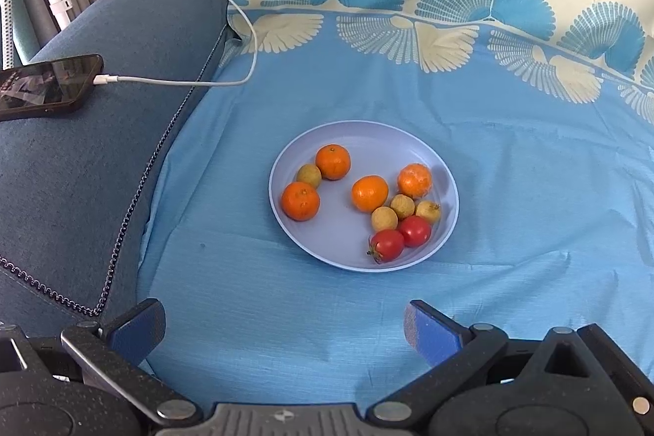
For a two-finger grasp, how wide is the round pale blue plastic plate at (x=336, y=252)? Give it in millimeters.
195 millimeters
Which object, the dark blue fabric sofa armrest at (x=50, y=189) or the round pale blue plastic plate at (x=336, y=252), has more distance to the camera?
the round pale blue plastic plate
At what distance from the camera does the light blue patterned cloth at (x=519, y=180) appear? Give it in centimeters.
38 centimeters
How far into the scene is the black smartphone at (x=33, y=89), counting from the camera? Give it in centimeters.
27 centimeters
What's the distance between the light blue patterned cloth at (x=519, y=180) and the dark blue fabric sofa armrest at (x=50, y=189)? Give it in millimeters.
490 millimeters
